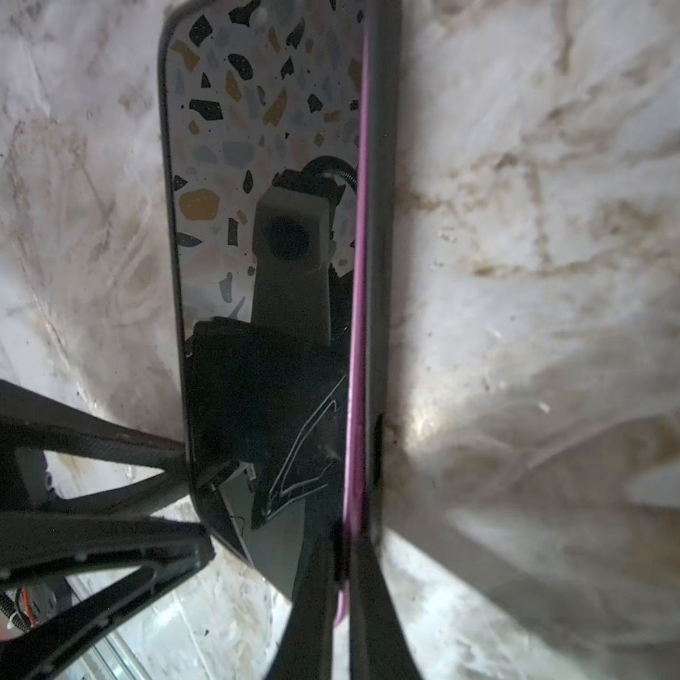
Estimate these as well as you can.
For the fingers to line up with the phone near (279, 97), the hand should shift 14 mm left.
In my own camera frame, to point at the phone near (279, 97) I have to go up.
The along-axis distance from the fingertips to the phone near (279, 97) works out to 45 mm.
